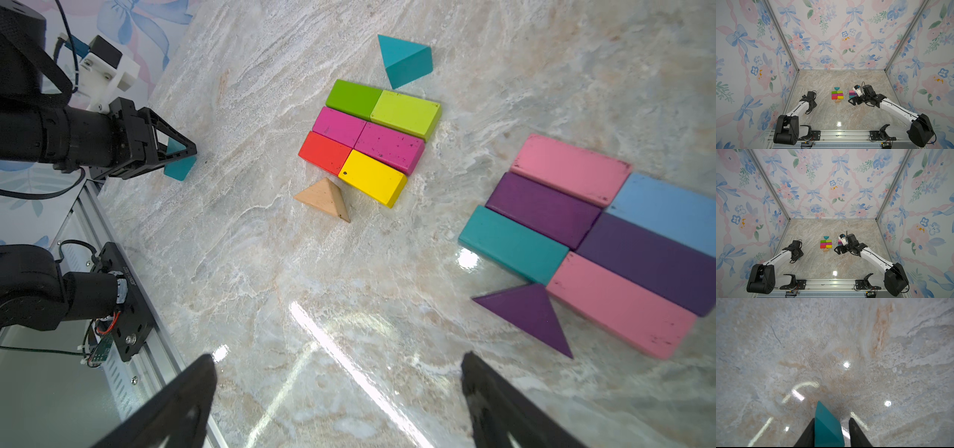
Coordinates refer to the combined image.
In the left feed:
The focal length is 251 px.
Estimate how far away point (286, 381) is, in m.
0.249
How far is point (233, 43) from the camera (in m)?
0.406
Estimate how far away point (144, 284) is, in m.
0.380
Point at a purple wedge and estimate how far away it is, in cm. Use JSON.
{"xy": [530, 313], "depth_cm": 15.7}
